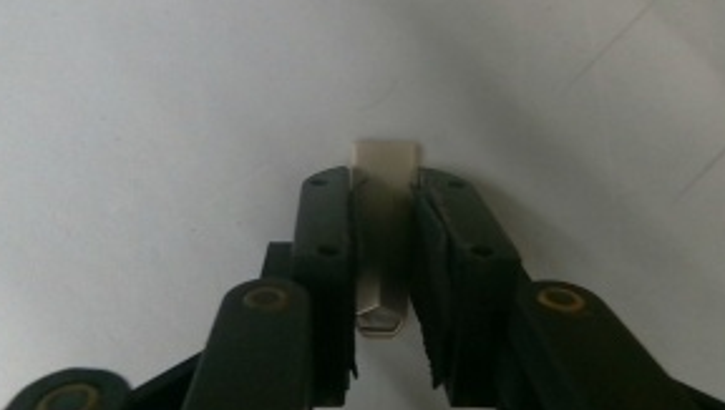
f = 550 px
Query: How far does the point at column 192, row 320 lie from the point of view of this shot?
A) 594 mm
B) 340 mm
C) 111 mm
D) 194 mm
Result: C) 111 mm
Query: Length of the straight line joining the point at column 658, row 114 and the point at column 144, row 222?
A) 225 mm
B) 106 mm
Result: B) 106 mm
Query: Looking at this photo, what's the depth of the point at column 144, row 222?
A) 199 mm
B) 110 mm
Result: B) 110 mm
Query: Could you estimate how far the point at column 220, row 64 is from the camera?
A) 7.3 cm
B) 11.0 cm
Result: B) 11.0 cm
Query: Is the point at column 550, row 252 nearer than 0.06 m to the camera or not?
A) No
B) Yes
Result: A) No
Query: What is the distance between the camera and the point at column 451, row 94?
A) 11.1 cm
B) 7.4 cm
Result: A) 11.1 cm
